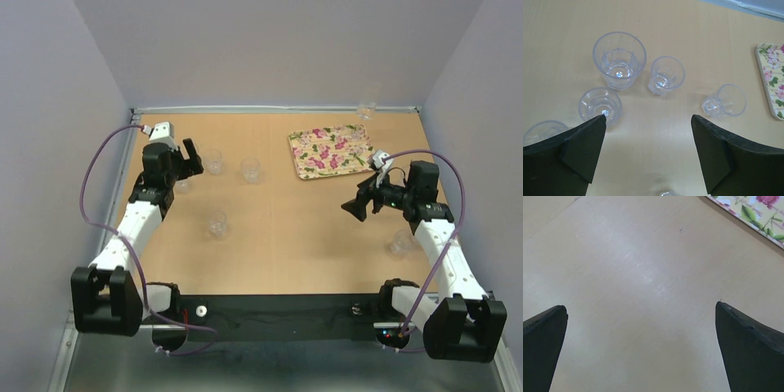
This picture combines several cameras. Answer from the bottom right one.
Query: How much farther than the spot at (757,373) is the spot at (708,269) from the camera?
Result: Approx. 0.223 metres
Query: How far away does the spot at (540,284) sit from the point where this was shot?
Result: Approx. 0.336 metres
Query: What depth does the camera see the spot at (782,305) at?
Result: Approx. 0.301 metres
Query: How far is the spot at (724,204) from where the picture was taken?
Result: Approx. 0.331 metres
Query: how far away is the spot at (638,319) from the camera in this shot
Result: Approx. 0.314 metres
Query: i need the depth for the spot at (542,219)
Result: Approx. 0.356 metres
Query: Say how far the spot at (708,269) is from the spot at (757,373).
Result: Approx. 0.233 metres
